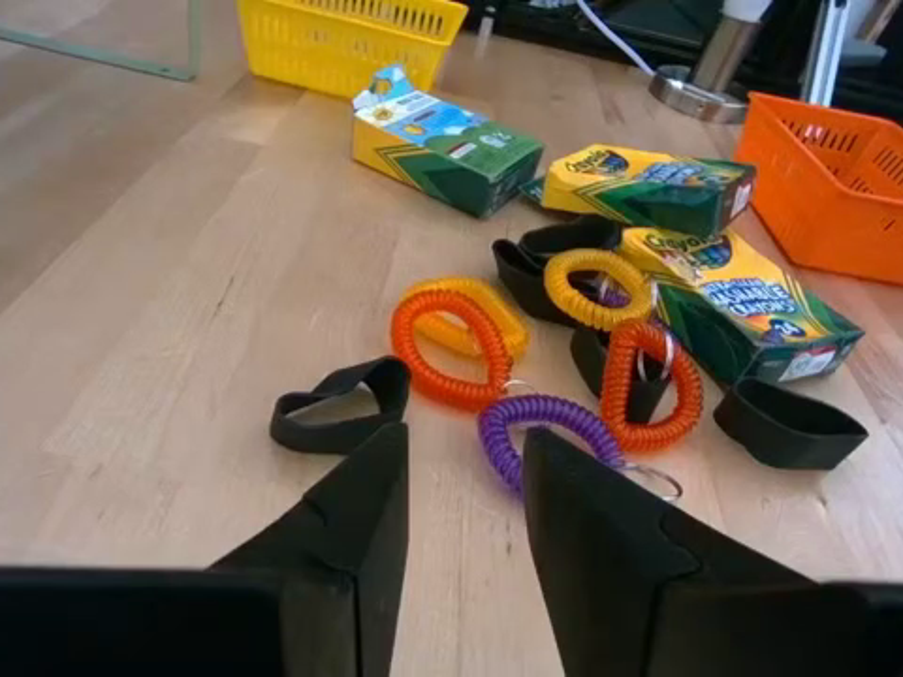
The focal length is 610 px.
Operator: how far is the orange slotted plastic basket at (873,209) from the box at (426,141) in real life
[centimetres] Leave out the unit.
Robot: 30.4
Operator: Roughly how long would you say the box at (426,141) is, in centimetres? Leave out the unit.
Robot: 13.2
